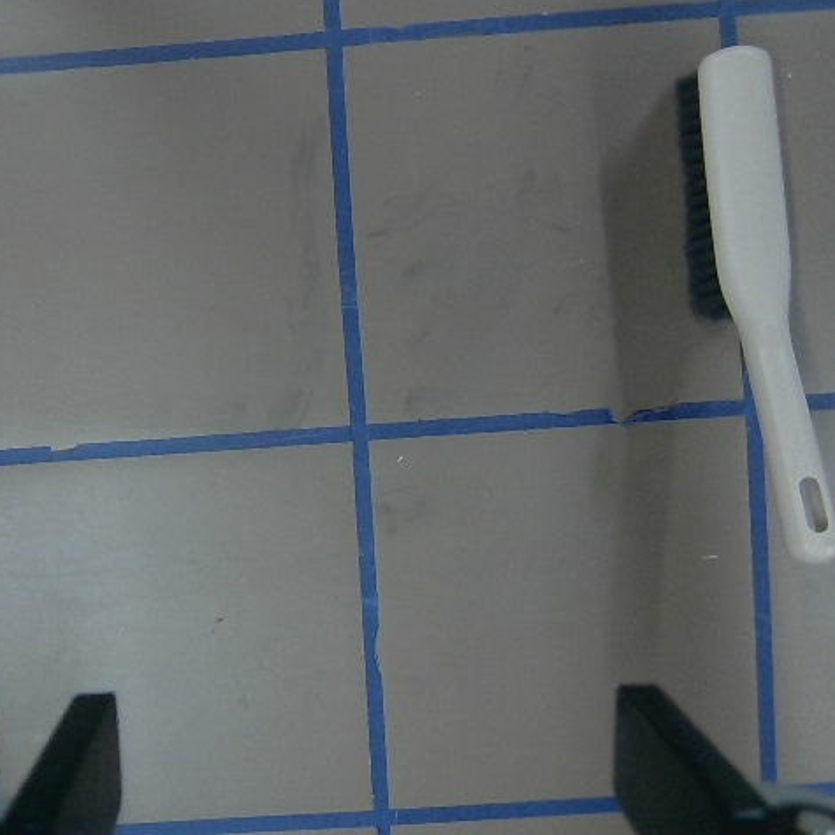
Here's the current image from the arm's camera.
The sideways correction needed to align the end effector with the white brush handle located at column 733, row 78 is 22 centimeters to the right.
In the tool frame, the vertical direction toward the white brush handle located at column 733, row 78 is up.
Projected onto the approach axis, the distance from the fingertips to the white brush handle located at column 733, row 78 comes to 30 centimeters.
